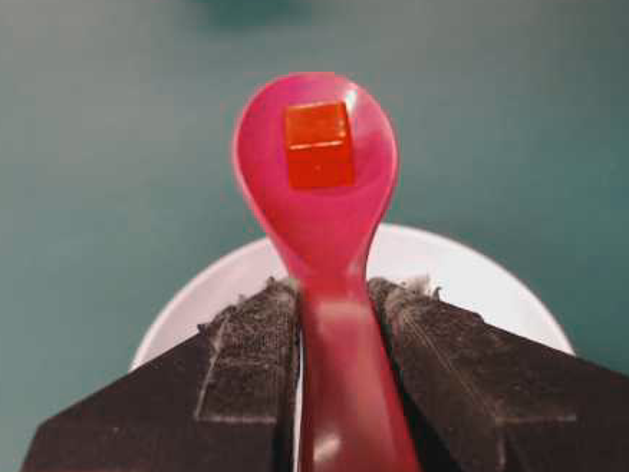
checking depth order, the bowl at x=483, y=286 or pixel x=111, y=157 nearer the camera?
bowl at x=483, y=286

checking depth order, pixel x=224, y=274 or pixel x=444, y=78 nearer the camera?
pixel x=224, y=274

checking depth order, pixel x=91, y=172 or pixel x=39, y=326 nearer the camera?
pixel x=39, y=326

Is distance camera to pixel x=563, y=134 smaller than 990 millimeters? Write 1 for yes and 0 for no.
1

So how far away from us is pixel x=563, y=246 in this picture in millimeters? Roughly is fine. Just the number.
438

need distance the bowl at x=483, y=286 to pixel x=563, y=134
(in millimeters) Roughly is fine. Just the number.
167

